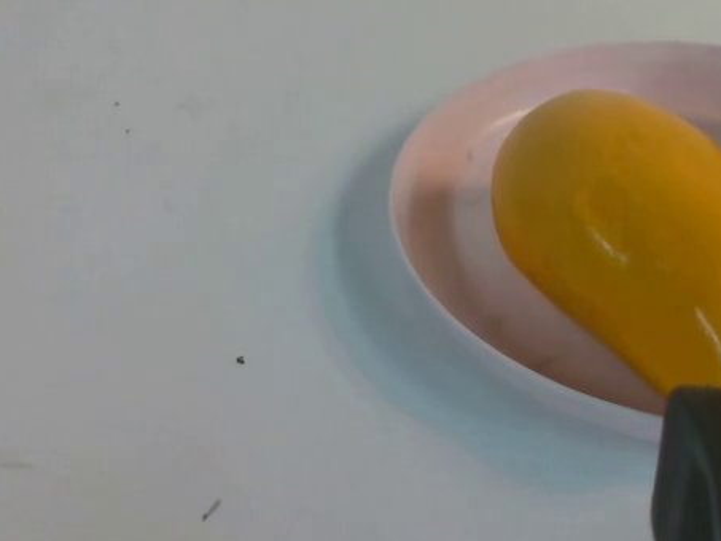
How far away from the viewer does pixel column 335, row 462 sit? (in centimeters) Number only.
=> 26.2
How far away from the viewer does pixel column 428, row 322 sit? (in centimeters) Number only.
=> 29.7
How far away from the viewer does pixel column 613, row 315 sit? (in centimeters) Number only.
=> 24.7
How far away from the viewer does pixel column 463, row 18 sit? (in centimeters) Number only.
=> 43.1
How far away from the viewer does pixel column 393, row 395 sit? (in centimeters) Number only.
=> 27.7
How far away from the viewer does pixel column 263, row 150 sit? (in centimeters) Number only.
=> 36.9
